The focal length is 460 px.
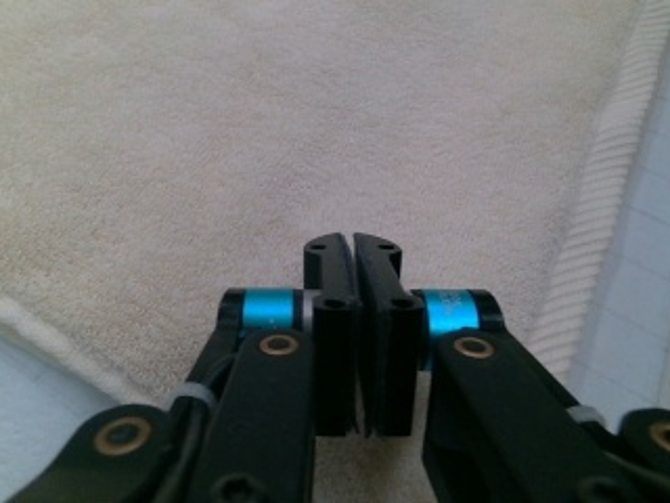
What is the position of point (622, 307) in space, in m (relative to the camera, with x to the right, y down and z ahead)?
(0.083, 0.016, 0.137)

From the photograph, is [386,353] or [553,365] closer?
[386,353]

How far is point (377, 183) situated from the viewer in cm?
15.0

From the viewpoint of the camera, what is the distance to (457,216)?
146mm

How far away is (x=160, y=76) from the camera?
160mm

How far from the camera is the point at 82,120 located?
0.484 ft

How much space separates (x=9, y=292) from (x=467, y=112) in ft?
0.524

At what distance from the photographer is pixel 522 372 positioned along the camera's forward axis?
0.067 metres

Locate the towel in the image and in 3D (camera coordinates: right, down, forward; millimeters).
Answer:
[225, 135], at (-37, -39, 152)

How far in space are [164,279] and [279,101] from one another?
0.077 metres

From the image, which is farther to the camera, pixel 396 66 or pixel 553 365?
pixel 396 66

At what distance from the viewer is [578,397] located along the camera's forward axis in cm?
12.3

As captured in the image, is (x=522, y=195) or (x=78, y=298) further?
(x=522, y=195)

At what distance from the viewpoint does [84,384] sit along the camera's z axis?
0.112 m

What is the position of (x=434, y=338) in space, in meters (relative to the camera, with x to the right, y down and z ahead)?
(0.018, 0.015, 0.082)

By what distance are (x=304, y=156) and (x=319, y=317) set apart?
3.36 inches

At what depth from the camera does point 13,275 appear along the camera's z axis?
0.122 meters

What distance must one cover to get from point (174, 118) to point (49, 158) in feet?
0.138
